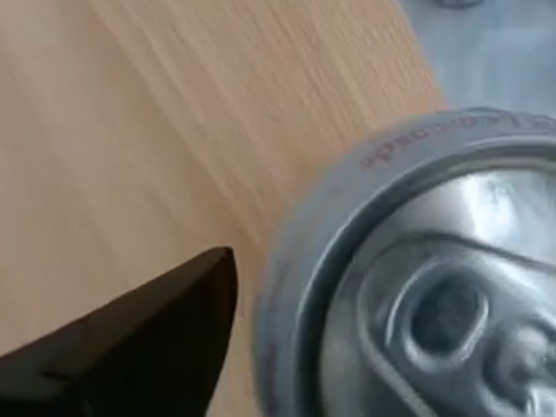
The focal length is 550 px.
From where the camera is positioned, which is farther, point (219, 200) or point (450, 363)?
point (219, 200)

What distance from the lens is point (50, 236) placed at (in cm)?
18.9

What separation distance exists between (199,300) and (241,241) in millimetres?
95

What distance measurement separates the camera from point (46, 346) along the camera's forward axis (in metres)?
0.072

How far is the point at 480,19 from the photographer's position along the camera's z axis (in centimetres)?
31.9

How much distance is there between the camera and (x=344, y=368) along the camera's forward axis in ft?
0.225

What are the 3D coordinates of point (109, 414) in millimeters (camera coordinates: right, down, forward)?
(-19, 23, 68)

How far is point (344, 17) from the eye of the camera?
18.0 cm

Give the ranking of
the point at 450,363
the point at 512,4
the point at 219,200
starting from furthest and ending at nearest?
the point at 512,4
the point at 219,200
the point at 450,363

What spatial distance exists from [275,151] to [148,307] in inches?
4.26

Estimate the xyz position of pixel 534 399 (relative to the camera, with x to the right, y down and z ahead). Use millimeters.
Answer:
(30, 23, 62)

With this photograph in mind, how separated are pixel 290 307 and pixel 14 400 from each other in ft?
0.097

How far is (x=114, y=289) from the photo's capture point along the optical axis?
188mm

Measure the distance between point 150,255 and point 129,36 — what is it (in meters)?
0.070

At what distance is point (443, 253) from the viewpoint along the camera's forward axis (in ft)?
0.219

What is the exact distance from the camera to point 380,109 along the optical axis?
180mm

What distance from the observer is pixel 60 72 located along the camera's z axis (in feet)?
0.616

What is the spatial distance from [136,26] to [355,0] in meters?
0.071

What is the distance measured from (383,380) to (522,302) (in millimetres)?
20

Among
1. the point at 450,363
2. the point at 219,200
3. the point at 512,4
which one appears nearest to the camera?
the point at 450,363

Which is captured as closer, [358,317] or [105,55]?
[358,317]

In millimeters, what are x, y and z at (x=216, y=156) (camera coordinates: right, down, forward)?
(-19, -17, 184)

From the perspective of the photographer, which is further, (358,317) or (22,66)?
(22,66)
